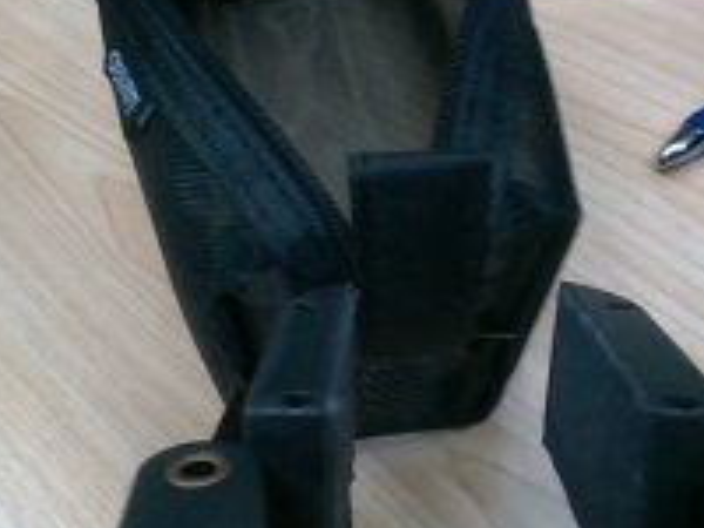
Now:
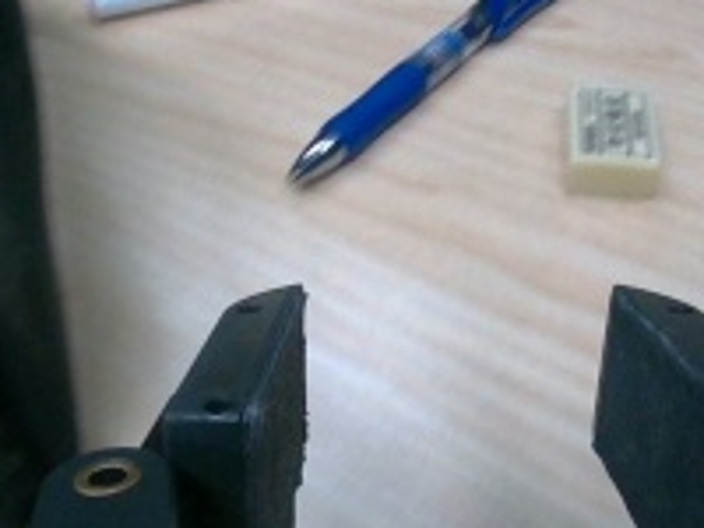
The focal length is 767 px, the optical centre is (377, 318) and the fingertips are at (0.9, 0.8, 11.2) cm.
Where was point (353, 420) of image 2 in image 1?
out of view
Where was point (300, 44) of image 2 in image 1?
[640, 36]
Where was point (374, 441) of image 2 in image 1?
out of view
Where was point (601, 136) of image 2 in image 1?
out of view
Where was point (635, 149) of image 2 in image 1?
out of view
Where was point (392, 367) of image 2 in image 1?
out of view
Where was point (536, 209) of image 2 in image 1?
out of view
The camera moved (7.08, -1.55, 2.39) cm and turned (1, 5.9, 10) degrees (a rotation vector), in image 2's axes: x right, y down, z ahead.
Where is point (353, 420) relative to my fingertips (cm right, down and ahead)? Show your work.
Match in image 1: out of view, so can't triangulate
Depth by eye ≈ 16.0 cm
Right of the camera = (x - centre x) · depth / focal length = (353 - 377) · 16.0 / 767 = -0.5 cm
Down from the camera = (y - centre y) · depth / focal length = (420 - 318) · 16.0 / 767 = 2.1 cm
From the fingertips = (right, down, depth) - fingertips = (-0.5, 2.1, 16.0) - (0.9, 0.8, 11.2) = (-1.4, 1.3, 4.8) cm
Would closing now pinch that exact spot? no
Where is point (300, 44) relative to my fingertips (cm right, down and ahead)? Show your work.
Match in image 1: (640, 36)
Lens distortion: small
With the camera's turn undone = (640, 36) rotated by (-1, -5.9, -10) degrees = (504, 25)
Parallax in x = 504 - 300 = 204 px
Pixels from centre = 504 - 377 = 127 px
Depth = (focal length · move right - pixels from centre · move ahead) / parallax = (767 · 7.08 - 127 · 2.39) / 204 = (5430.36 - 303.53) / 204 = 5126.83 / 204 = 25.1 cm
Right of the camera = (x - centre x) · depth / focal length = (300 - 377) · 25.1 / 767 = -2.5 cm
Down from the camera = (y - centre y) · depth / focal length = (44 - 318) · 25.1 / 767 = -9.0 cm
From the fingertips = (right, down, depth) - fingertips = (-2.5, -9.0, 25.1) - (0.9, 0.8, 11.2) = (-3.4, -9.8, 13.9) cm
Would closing now pinch that exact spot? no
